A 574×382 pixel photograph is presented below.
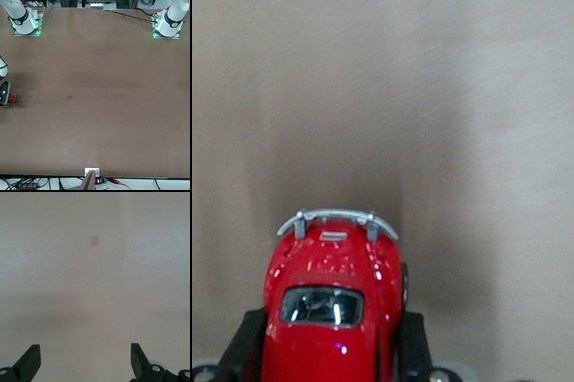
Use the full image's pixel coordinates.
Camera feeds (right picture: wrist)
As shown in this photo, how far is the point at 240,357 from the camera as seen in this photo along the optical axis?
12.9 cm

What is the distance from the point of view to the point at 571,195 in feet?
0.585

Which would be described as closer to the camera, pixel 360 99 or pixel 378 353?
pixel 378 353

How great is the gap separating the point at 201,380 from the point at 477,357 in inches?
4.37

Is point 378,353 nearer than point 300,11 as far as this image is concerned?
Yes

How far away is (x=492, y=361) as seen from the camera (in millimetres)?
189

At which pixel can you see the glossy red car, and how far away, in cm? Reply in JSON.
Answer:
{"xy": [329, 345], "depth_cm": 13.2}

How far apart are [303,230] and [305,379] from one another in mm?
46

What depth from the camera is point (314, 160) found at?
18.1 centimetres

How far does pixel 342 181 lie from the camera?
181mm

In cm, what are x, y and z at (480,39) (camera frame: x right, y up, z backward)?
(3.6, 5.5, -17.1)

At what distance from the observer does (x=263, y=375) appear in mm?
135

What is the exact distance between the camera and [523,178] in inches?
7.02

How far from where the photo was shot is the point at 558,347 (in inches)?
7.37

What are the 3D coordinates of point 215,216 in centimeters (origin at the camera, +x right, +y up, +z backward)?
(-6.6, -1.0, -18.6)

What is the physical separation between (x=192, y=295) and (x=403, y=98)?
11.6 cm

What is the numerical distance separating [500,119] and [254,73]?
0.309 ft
